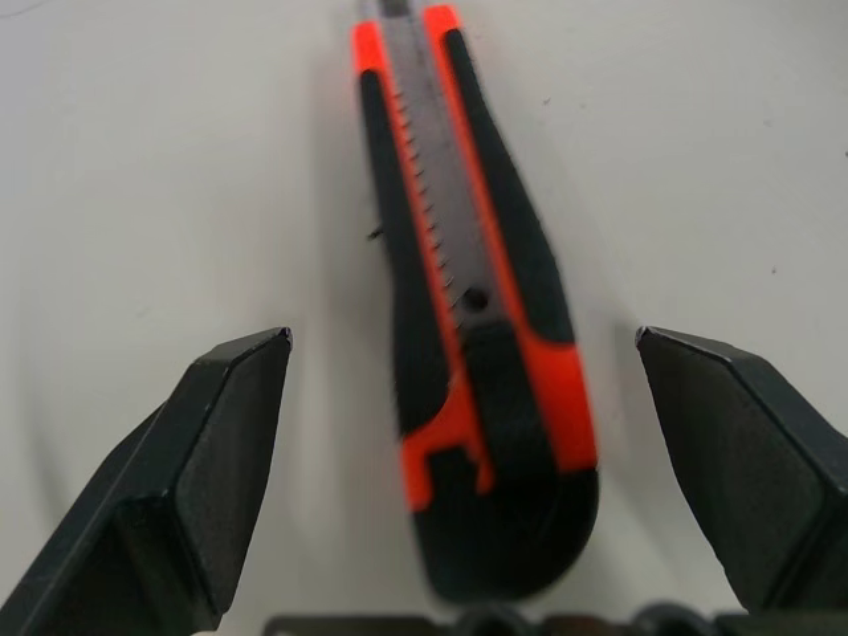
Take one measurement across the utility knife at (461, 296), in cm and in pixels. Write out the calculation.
Real span ≈ 3.2 cm
Endpoints: (393, 305), (563, 285)
Span in pixels = √((563 − 393)² + (305 − 285)²) = 171 px
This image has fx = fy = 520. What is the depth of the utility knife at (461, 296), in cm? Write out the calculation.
Depth = focal length × real span ÷ span in pixels = 520 × 3.2 ÷ 171 = 9.7 cm
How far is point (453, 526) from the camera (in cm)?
8.8
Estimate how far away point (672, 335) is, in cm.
9.2
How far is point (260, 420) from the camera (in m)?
0.084
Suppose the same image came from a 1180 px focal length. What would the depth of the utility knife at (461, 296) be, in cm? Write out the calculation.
Depth = focal length × real span ÷ span in pixels = 1180 × 3.2 ÷ 171 = 22.1 cm
